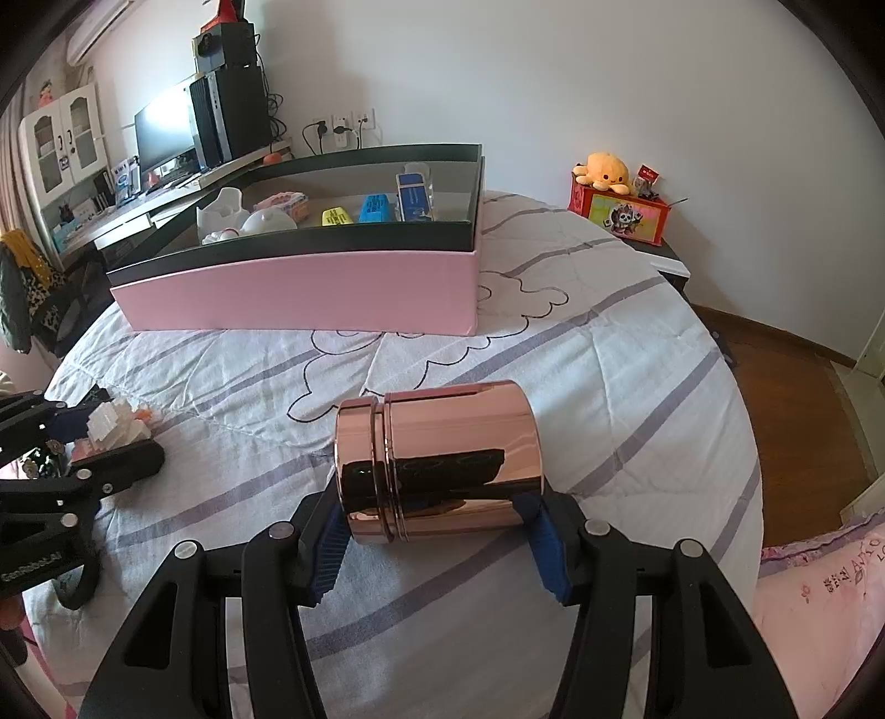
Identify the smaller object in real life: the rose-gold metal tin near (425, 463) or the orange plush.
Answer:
The rose-gold metal tin.
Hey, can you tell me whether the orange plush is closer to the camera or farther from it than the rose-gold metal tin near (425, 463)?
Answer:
Farther.
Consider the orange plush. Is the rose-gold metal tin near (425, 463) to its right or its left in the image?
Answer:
Left.
